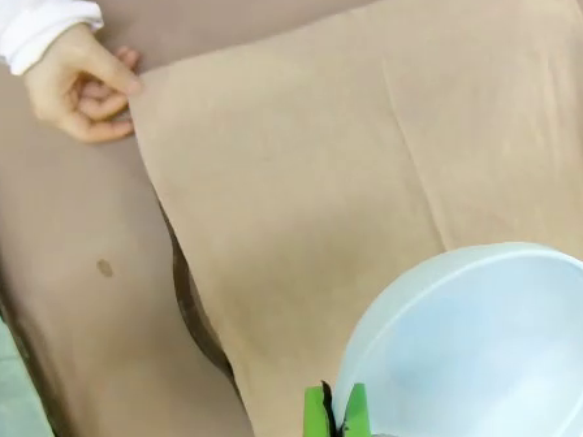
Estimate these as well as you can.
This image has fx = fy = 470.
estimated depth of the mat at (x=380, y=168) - 14.7 in
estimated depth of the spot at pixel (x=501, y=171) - 14.7 in
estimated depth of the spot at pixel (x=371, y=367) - 5.5 in
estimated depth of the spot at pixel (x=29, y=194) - 14.9 in
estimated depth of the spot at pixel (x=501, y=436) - 5.9 in
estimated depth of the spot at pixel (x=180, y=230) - 14.1 in
